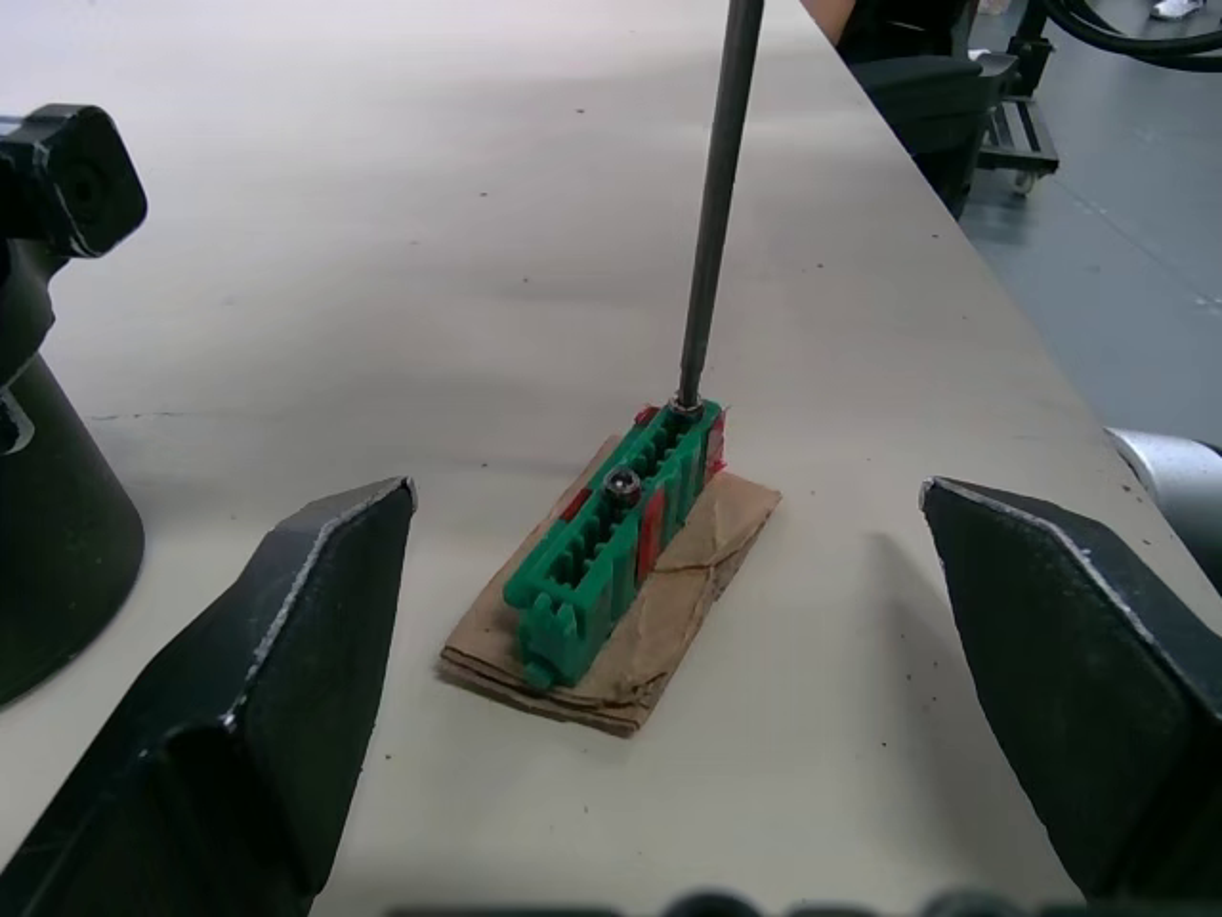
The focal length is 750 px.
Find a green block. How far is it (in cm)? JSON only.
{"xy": [579, 581], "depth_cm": 9.4}
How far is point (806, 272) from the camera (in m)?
0.17
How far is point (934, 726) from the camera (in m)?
0.09
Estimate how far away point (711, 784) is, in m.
0.09
